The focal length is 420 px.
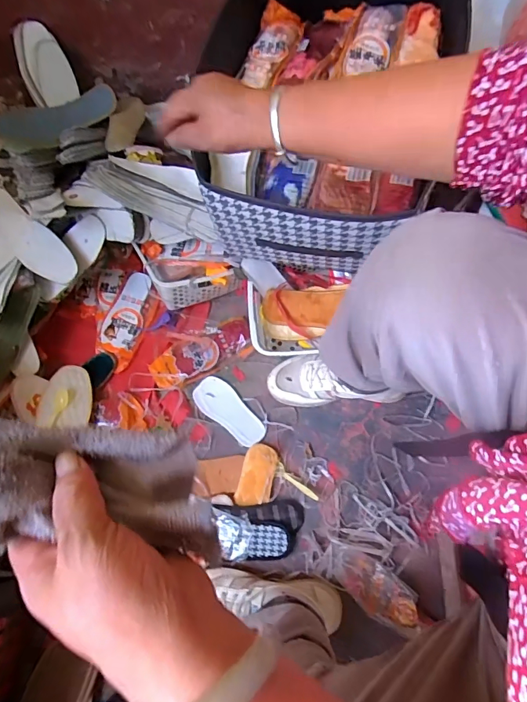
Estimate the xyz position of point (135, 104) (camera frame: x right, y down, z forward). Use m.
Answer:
(-0.271, -0.521, 0.912)

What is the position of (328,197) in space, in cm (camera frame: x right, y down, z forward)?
(8.9, -21.0, 58.3)

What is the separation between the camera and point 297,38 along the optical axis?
694 millimetres

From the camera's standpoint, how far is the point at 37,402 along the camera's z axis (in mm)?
740

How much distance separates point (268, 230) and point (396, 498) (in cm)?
47.5

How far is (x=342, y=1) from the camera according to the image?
2.347 ft

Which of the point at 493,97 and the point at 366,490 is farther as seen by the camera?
the point at 366,490

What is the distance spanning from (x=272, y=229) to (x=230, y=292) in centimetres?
28.8

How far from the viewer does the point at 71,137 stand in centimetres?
77.8

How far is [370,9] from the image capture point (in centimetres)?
68.5

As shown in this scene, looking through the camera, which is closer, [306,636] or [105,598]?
[105,598]

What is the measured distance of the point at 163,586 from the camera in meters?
0.185

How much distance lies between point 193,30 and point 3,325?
73.0cm

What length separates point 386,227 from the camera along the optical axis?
20.33 inches

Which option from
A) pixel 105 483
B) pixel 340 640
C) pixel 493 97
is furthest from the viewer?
pixel 340 640

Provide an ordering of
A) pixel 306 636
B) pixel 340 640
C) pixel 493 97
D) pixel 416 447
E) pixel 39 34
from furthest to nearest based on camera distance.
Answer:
pixel 39 34
pixel 416 447
pixel 340 640
pixel 306 636
pixel 493 97

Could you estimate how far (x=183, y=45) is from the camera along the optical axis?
37.17 inches

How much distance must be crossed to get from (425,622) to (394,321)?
50.9cm

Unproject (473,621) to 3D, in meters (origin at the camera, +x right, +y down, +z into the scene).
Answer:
(0.168, 0.217, 0.329)

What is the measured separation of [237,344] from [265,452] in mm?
204

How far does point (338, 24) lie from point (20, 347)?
0.772 meters

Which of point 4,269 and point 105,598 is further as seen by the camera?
point 4,269

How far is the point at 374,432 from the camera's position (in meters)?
0.732
